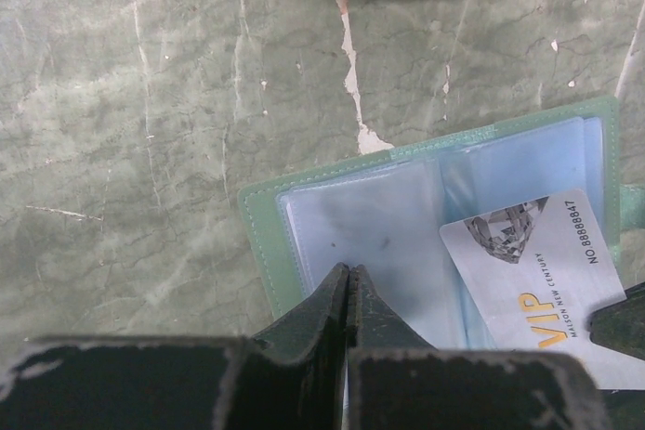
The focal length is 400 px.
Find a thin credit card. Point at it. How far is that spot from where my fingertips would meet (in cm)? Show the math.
Where the fingertips would meet: pixel (350, 272), depth ≈ 14.9 cm
Thin credit card: pixel (528, 251), depth ≈ 14.4 cm
Forward = object depth − fingertip depth = 14.4 − 14.9 = -0.5 cm
Right of the fingertips ≈ 6.4 cm
Down from the fingertips ≈ -0.8 cm
Distance = √(forward² + right² + down²) = √((-0.5)² + 6.4² + (-0.8)²) = 6.5 cm
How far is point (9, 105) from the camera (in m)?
0.121
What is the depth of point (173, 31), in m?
0.127
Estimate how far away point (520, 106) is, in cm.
16.3
